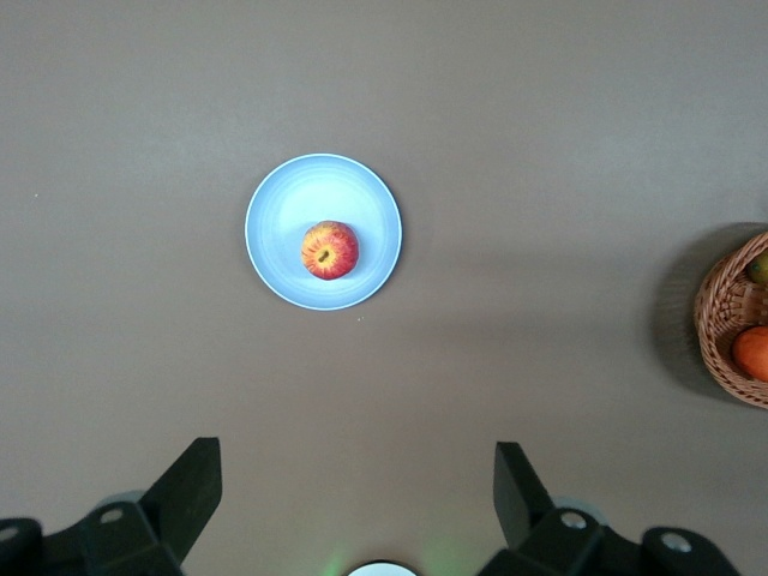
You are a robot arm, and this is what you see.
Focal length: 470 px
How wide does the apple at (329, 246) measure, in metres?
approx. 0.068 m
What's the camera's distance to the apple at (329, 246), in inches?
approx. 21.9 in
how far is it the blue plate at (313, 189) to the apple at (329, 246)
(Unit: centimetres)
approx. 9.2 cm
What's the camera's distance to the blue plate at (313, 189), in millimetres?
approx. 598 mm
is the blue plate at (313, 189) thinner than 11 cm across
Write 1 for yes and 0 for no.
0
